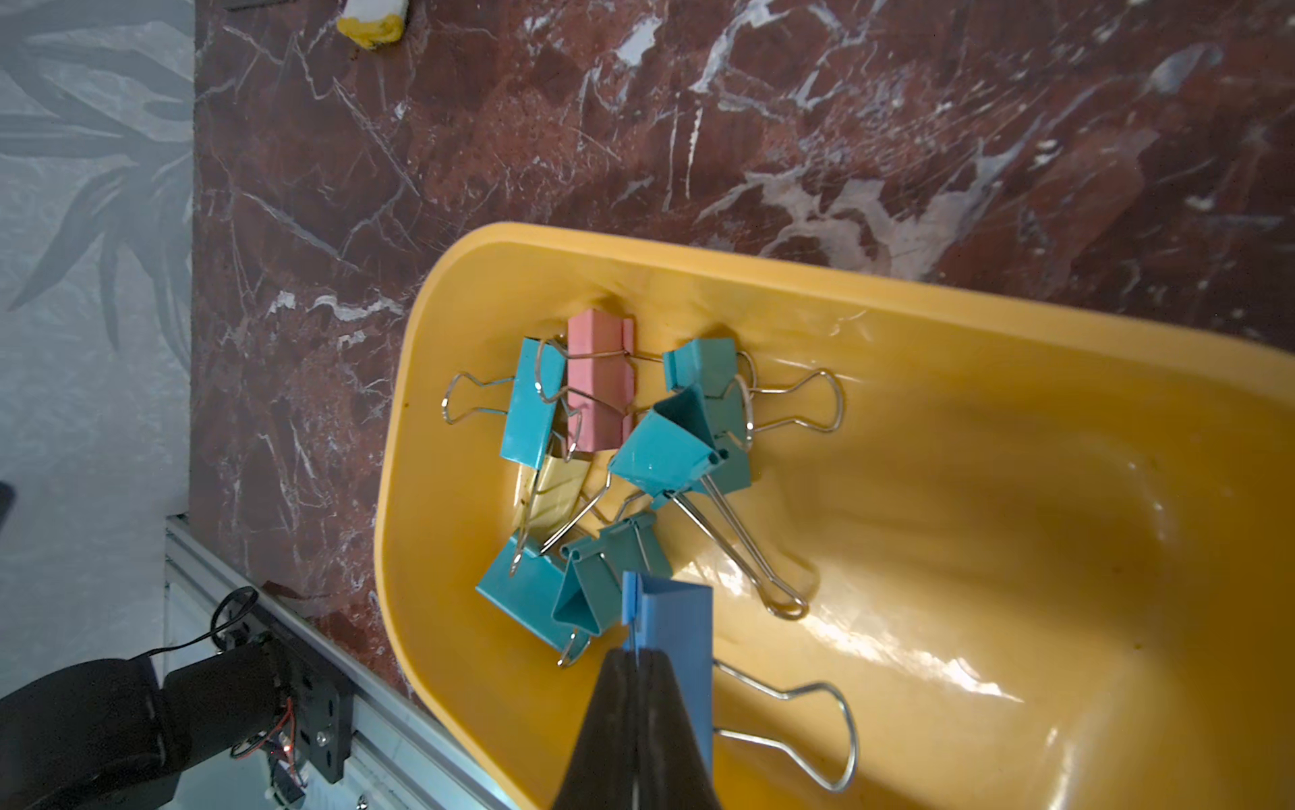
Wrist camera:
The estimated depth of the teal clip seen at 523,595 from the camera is 18.3 centimeters.
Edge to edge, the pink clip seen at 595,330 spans 2.8 centimeters.
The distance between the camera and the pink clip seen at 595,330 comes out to 17.2 centimeters.
